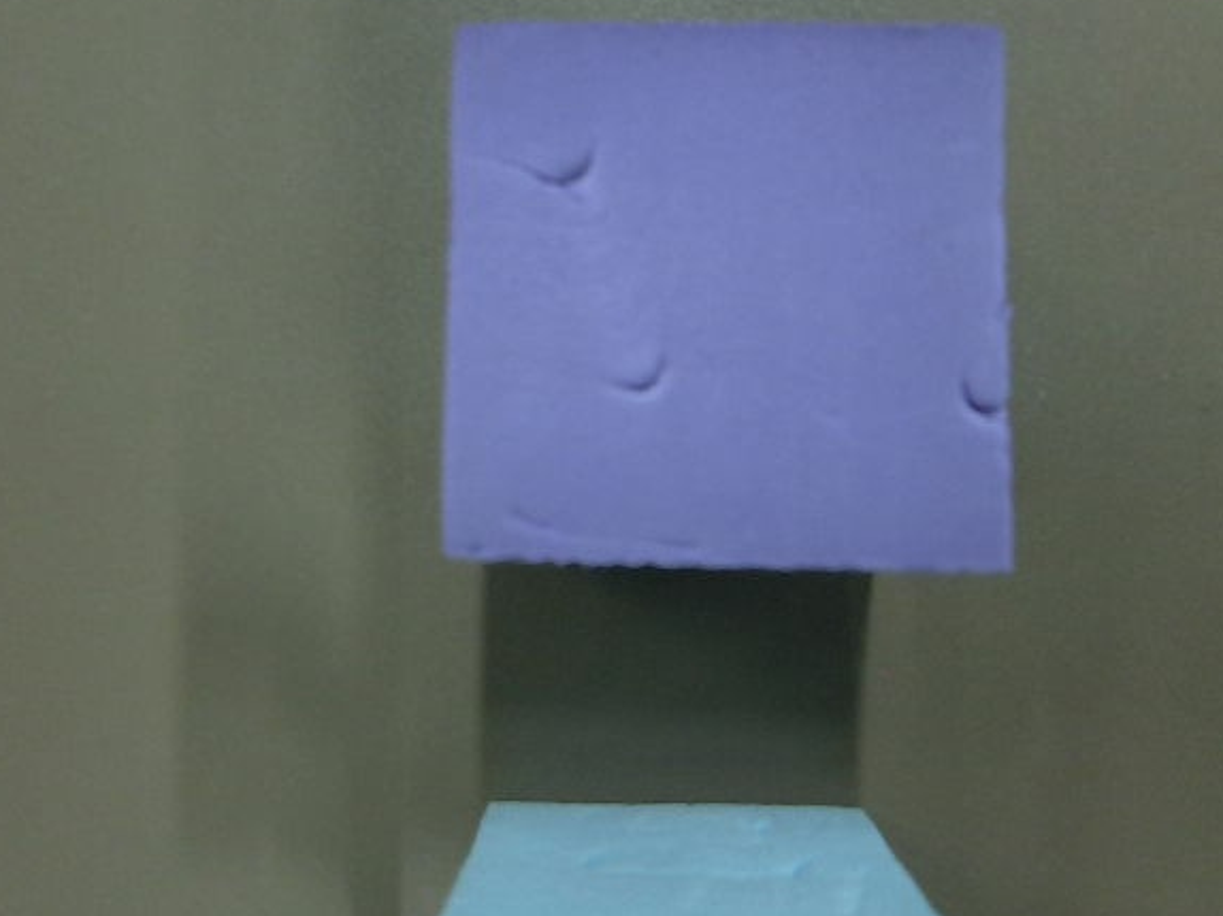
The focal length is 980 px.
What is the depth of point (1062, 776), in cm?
16.2
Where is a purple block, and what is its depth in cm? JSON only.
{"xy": [727, 348], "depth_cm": 10.8}
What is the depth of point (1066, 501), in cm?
16.4
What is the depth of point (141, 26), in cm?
17.6
